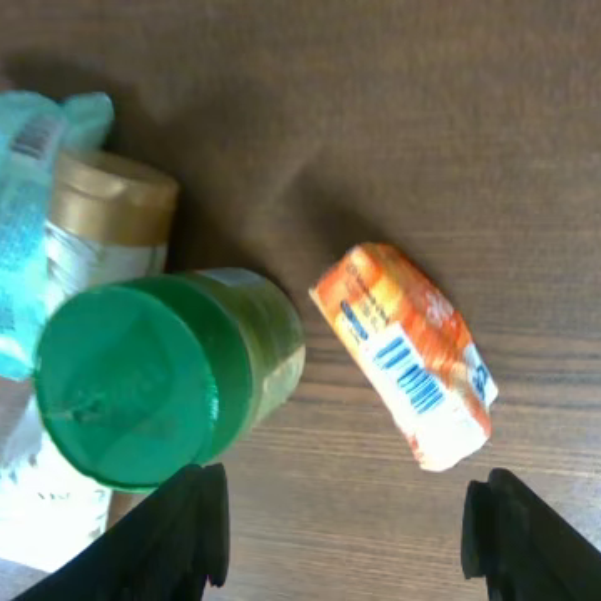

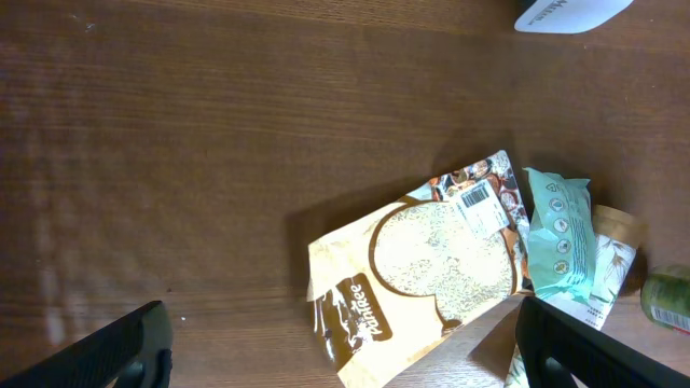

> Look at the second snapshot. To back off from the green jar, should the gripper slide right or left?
left
